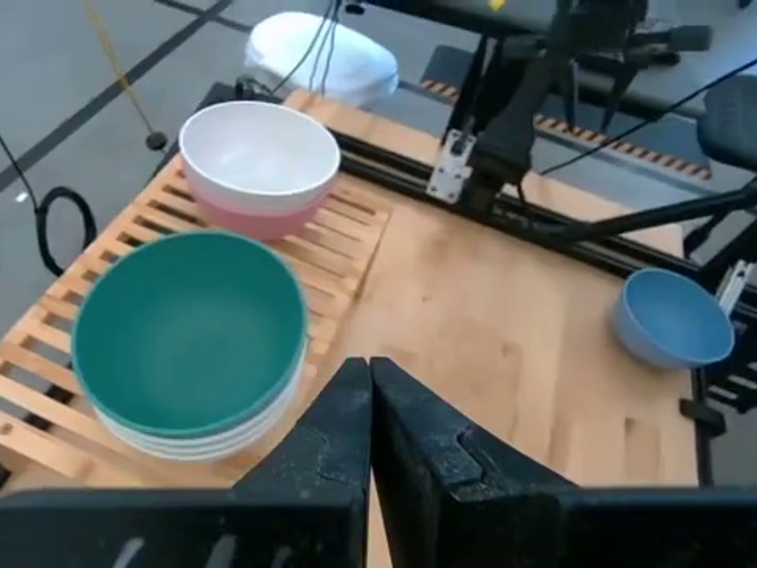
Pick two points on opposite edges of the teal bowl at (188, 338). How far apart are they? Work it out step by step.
Physical size ≈ 14.7 cm
Edge pixels: (82, 384), (298, 286)
Size in pixels = √((298 − 82)² + (384 − 286)²) = 237 px
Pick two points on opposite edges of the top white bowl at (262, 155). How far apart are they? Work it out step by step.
Physical size ≈ 14.5 cm
Edge pixels: (183, 157), (339, 157)
Size in pixels = 339 − 183 = 156 px
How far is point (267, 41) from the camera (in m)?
1.446
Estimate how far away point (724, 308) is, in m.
0.718
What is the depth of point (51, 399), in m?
0.403
